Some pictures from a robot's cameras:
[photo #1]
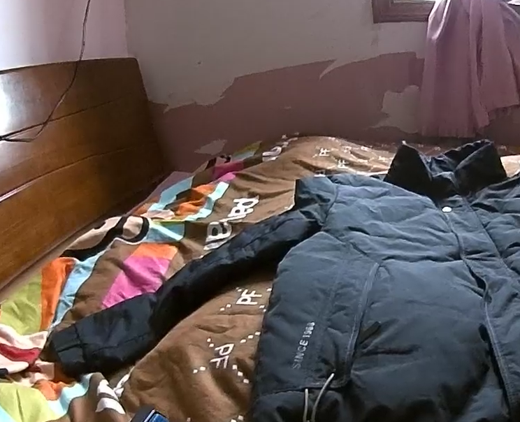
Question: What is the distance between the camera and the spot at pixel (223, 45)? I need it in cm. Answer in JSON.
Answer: {"estimate_cm": 146.1}

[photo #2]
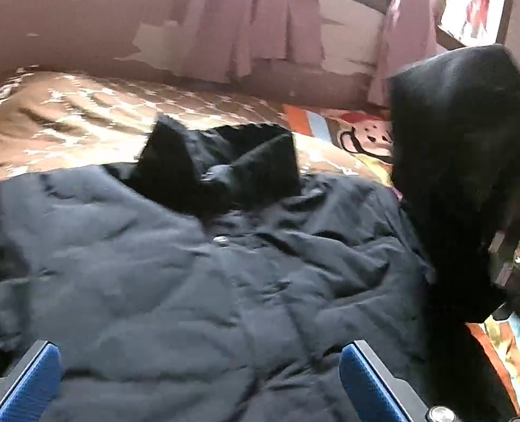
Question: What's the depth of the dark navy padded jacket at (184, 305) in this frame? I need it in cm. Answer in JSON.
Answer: {"estimate_cm": 23.7}

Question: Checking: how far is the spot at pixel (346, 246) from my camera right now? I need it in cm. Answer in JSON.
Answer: {"estimate_cm": 36.6}

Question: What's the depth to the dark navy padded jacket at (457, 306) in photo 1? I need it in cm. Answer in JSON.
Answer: {"estimate_cm": 37.2}

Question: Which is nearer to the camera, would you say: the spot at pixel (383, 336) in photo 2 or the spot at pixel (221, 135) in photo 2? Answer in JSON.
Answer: {"estimate": "spot at pixel (383, 336) in photo 2"}

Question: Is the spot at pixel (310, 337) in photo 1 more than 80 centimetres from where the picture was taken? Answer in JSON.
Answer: {"estimate": false}

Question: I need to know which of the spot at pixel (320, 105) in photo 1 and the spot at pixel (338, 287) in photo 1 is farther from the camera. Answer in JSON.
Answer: {"estimate": "spot at pixel (320, 105) in photo 1"}

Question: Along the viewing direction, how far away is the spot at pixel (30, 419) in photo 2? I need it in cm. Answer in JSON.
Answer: {"estimate_cm": 6.6}

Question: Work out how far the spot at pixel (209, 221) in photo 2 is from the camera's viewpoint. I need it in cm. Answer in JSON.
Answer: {"estimate_cm": 33.9}

